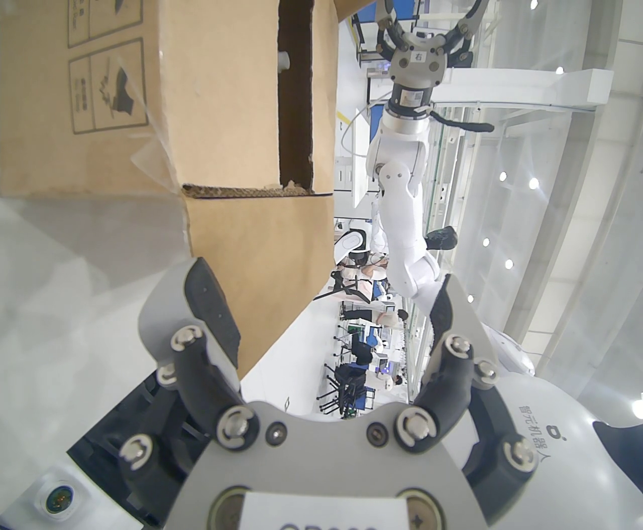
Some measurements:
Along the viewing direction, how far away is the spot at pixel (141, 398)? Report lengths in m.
0.639 meters.
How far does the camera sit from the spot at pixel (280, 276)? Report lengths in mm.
Roughly 201 millimeters.
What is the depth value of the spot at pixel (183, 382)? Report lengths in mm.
I'd say 68 millimeters.
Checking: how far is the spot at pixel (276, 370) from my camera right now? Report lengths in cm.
253.9 centimeters or so.
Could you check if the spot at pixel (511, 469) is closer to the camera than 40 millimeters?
no
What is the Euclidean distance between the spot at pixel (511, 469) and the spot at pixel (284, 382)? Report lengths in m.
Roughly 3.053 meters in a straight line.
